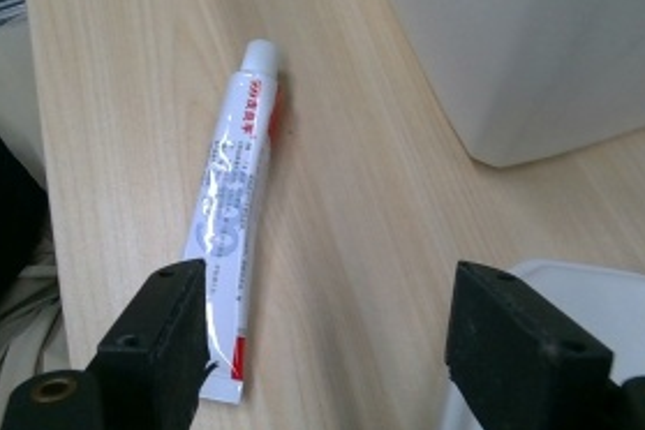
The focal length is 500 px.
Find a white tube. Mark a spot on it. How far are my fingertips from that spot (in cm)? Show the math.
Where the fingertips would meet: at (319, 288), depth ≈ 11.2 cm
White tube: at (227, 209), depth ≈ 17.5 cm
Ahead = object depth - fingertip depth = 17.5 - 11.2 = 6.3 cm
Right of the fingertips ≈ -2.7 cm
Down from the fingertips ≈ -2.4 cm
Straight-line distance = sqrt(ahead^2 + right^2 + down^2) = sqrt(6.3^2 + (-2.7)^2 + (-2.4)^2) = 7.3 cm
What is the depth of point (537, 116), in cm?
14.6
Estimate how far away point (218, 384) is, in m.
0.166
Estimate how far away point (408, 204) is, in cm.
18.4
